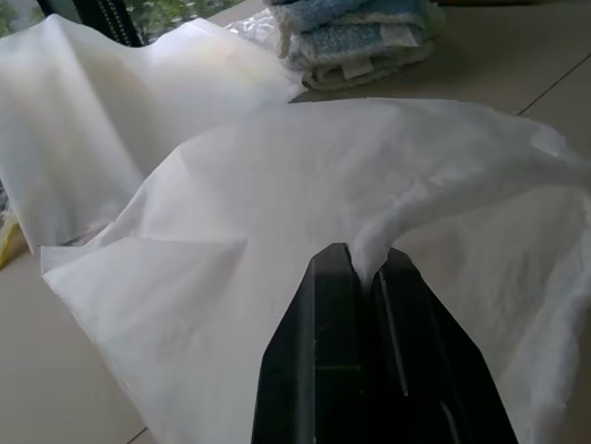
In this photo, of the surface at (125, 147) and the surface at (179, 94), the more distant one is the surface at (179, 94).
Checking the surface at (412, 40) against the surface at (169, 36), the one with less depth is the surface at (412, 40).
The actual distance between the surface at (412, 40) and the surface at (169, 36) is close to 21.6 centimetres.
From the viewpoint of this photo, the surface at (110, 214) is 27.6 centimetres away.
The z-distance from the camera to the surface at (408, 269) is 7.6 centimetres.
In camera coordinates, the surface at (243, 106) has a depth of 32.8 centimetres.
